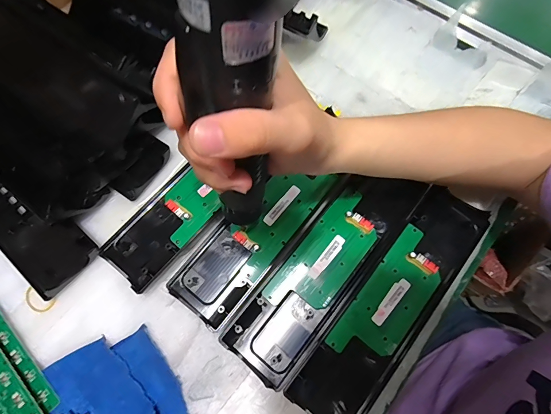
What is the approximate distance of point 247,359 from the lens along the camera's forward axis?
30.4cm

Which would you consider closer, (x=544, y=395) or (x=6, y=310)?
(x=544, y=395)

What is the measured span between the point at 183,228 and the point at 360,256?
0.175 m

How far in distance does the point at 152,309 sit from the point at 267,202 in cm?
15.0

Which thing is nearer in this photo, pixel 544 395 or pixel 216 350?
pixel 544 395

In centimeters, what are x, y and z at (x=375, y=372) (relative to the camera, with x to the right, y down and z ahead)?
(8.8, 14.5, 29.7)

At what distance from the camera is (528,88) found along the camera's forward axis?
38.6cm

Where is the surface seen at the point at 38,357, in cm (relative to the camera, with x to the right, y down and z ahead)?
(-21.6, 13.7, 30.9)

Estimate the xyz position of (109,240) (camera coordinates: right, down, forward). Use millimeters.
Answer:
(-166, 33, 340)

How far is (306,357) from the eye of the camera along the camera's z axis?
0.970 ft

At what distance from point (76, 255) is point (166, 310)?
10.8cm

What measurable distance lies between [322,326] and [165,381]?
0.148m

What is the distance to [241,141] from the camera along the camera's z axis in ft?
0.485

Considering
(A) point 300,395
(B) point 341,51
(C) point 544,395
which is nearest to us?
(C) point 544,395

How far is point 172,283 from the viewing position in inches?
12.88

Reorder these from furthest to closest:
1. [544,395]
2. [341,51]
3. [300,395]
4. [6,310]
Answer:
[341,51] > [6,310] > [300,395] > [544,395]

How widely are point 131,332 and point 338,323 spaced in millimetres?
190

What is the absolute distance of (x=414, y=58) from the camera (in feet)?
1.330

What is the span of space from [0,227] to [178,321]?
0.211m

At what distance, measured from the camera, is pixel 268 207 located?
0.343 metres

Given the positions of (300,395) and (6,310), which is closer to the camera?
(300,395)

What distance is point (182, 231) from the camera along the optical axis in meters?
0.338

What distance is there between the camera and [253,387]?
30.0cm
